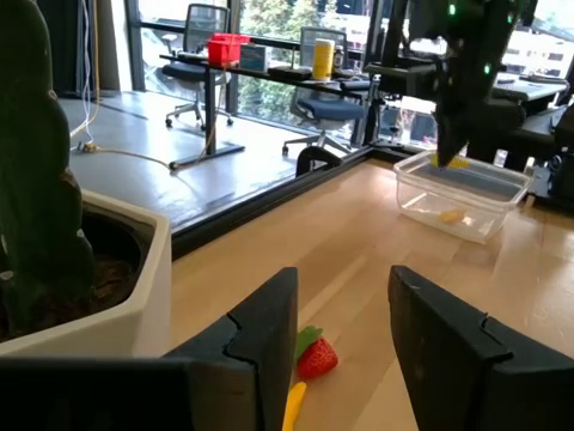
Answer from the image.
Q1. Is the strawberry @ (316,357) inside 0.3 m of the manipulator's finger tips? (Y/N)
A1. Y.

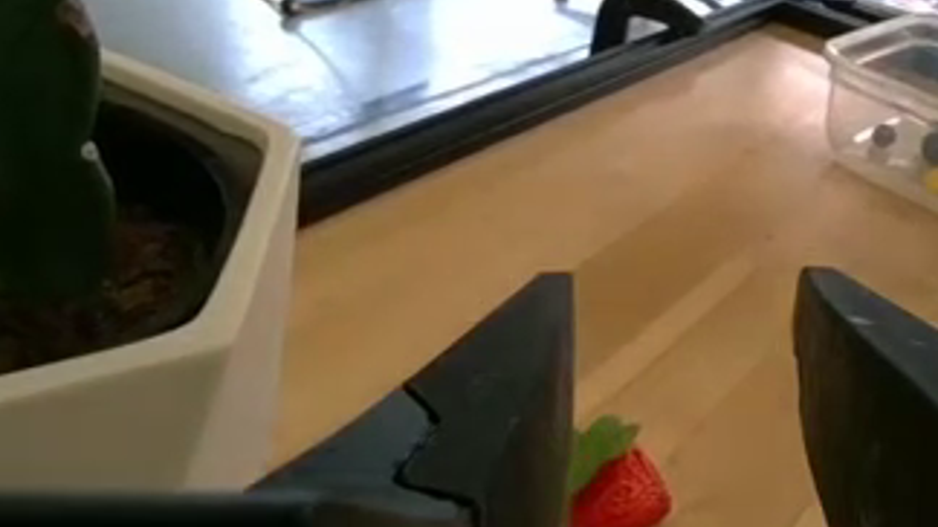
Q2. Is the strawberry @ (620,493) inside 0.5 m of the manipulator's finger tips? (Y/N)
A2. Y.

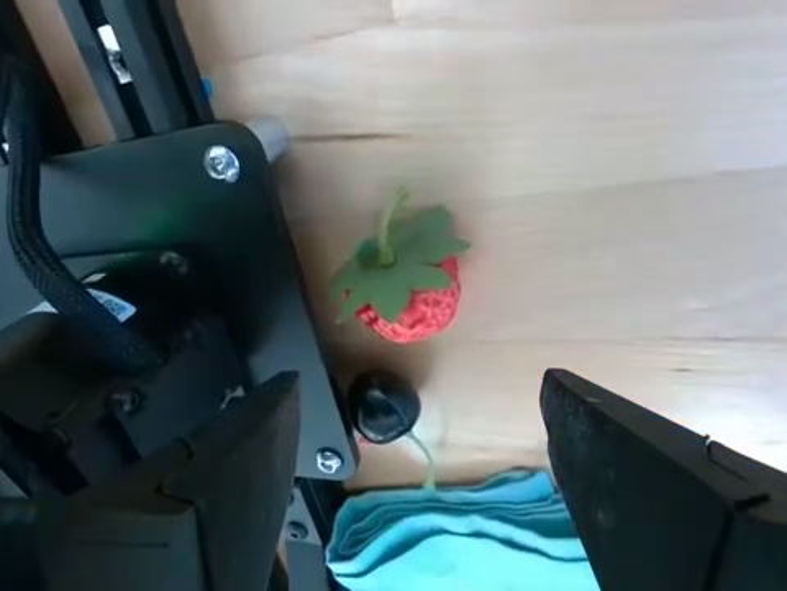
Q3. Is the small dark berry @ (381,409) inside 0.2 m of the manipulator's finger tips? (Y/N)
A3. Y.

